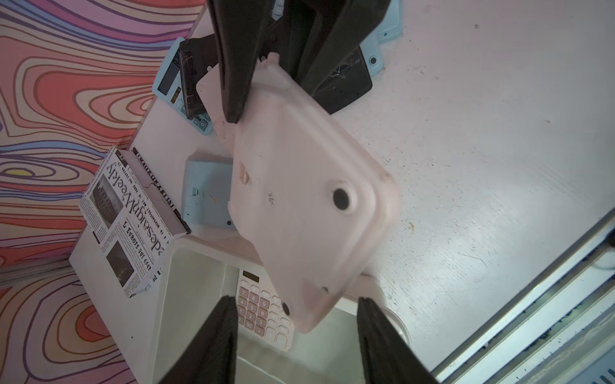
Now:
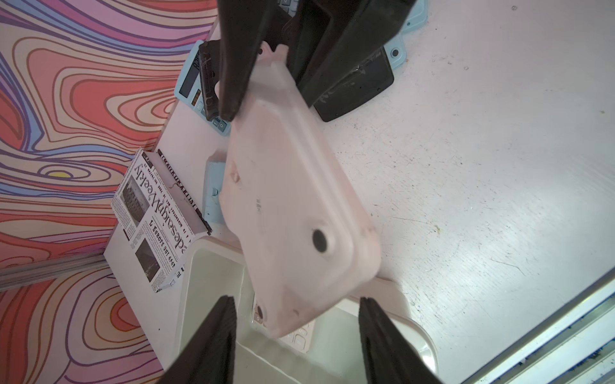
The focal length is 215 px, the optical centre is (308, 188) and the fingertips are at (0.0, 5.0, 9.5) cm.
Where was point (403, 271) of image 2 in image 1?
[381, 267]
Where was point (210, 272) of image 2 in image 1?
[191, 273]
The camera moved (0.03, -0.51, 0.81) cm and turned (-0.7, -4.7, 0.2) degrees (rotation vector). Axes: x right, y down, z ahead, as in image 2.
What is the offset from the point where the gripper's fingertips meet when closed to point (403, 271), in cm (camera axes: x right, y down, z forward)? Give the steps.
Same point in image 1: (381, 267)
Lens distortion: small
With the camera's turn undone = (381, 267) rotated by (0.7, 4.7, -0.2) degrees = (401, 266)
Disparity in y = 266 - 271 = -5 px, too small to triangulate
Depth by eye: about 31.0 cm
Right of the camera: about 13.7 cm
Down from the camera: about 11.2 cm
Offset = (right, down, depth) - fingertips = (13.7, 11.2, 31.0) - (0.0, 5.0, 9.5) = (13.7, 6.2, 21.5) cm
Between the fingers? no
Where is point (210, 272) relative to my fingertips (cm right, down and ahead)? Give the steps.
Same point in image 1: (191, 273)
Lens distortion: small
With the camera's turn undone = (191, 273) rotated by (0.7, 4.7, -0.2) degrees = (214, 267)
Disparity in y = 267 - 272 = -5 px, too small to triangulate
Depth by eye: about 29.2 cm
Right of the camera: about -13.4 cm
Down from the camera: about 10.6 cm
Offset = (right, down, depth) - fingertips = (-13.4, 10.6, 29.2) - (0.0, 5.0, 9.5) = (-13.4, 5.6, 19.7) cm
Between the fingers? no
